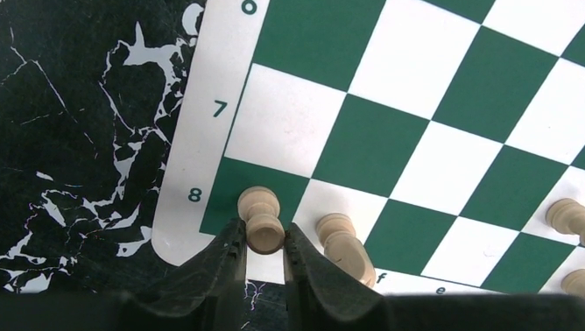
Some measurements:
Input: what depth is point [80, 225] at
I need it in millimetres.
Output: 150
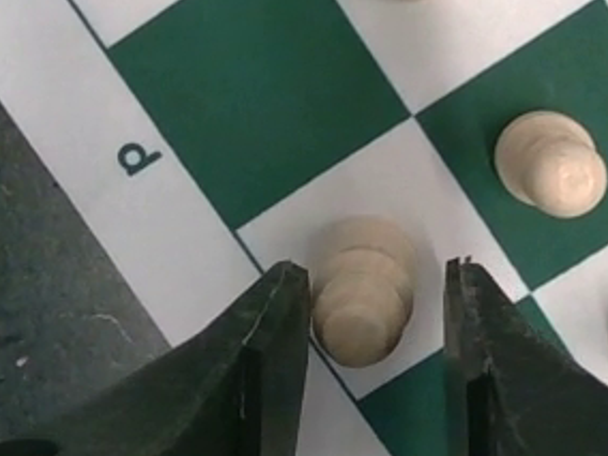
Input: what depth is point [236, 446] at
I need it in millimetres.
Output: 113
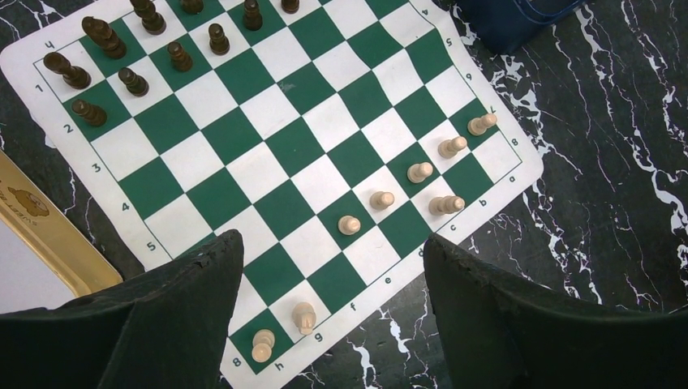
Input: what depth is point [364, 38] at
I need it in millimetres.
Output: 310
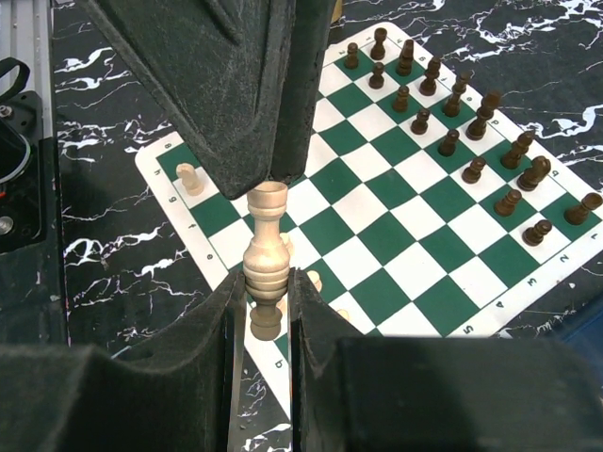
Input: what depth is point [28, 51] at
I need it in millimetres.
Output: 498
